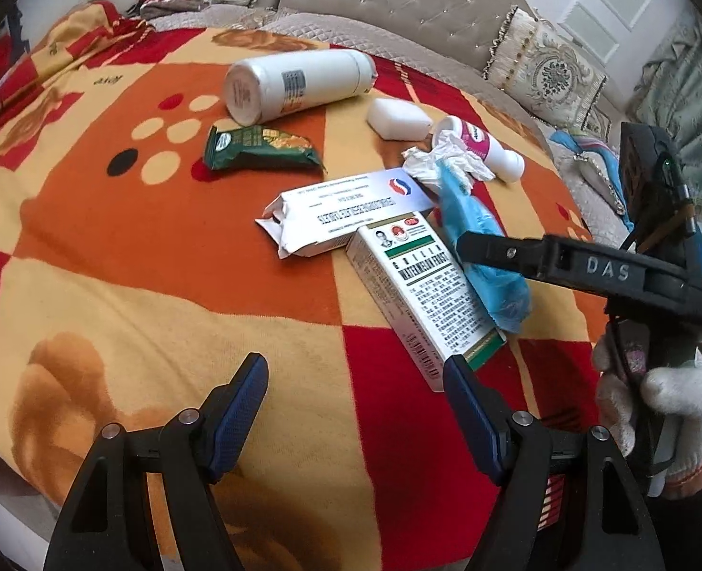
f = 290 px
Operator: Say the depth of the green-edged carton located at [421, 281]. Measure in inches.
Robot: 6.3 in
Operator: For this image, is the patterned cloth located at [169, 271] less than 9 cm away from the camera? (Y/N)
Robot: N
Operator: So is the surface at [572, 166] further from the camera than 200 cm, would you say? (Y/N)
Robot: N
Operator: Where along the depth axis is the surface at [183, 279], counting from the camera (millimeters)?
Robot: 147 mm
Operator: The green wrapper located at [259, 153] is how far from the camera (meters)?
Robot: 0.186 m
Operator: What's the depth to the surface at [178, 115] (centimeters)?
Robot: 21.0 cm
